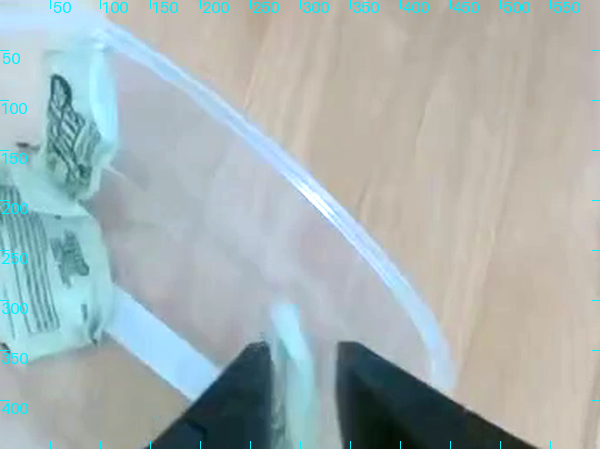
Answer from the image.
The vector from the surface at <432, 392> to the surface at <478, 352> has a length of 4.0 inches.
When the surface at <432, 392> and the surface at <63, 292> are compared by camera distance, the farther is the surface at <63, 292>.
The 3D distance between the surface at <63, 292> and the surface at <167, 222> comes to 1.3 inches.
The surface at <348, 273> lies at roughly 6.6 inches from the camera.
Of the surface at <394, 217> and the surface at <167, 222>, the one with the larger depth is the surface at <394, 217>.
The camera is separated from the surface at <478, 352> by 7.0 inches.
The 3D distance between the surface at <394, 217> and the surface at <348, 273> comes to 1.0 inches.
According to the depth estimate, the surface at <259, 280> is 6.3 inches from the camera.
